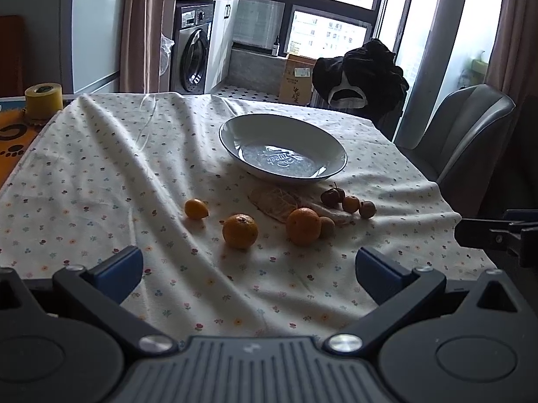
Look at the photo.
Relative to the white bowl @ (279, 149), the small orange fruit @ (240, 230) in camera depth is closer.
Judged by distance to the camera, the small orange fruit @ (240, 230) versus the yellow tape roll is closer.
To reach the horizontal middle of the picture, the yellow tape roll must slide right.
